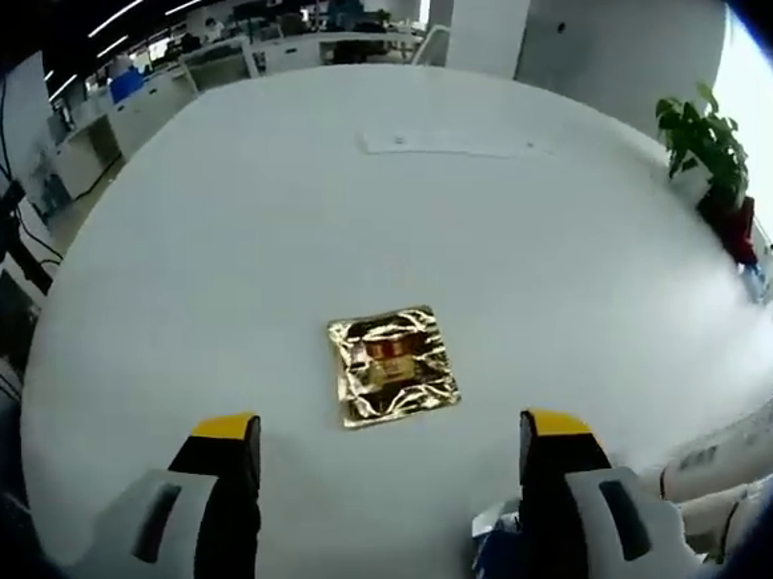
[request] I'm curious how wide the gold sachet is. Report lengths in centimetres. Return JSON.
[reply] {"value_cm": 6.2}
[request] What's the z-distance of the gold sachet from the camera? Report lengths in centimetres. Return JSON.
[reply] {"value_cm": 14.8}
